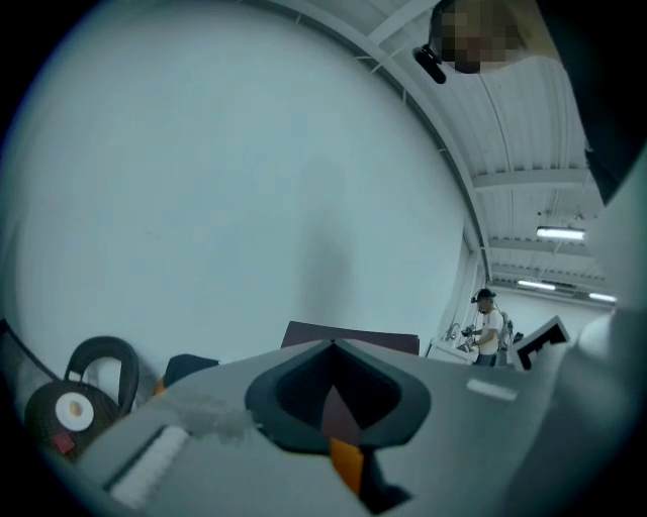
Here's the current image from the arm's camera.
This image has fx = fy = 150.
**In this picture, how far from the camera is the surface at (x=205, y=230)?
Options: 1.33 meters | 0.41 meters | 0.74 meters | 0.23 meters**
0.41 meters

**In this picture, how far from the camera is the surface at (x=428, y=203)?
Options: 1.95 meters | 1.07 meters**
1.07 meters

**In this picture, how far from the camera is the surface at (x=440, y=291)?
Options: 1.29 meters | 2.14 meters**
1.29 meters

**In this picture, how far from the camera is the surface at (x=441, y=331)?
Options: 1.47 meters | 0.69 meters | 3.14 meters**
1.47 meters

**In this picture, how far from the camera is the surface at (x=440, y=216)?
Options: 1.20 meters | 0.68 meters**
1.20 meters

